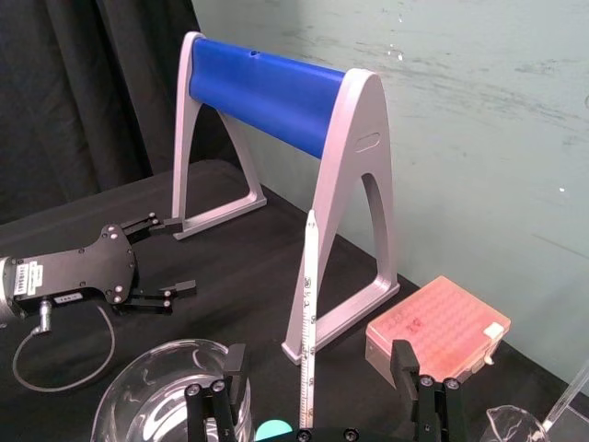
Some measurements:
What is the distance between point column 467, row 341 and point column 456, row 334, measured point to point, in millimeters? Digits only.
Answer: 11
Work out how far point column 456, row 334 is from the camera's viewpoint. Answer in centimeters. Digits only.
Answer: 33.6
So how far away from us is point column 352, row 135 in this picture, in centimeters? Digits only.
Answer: 27.0
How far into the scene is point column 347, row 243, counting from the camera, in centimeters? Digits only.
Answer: 53.7
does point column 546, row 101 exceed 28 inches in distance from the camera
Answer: No.
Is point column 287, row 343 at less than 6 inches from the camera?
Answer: No.
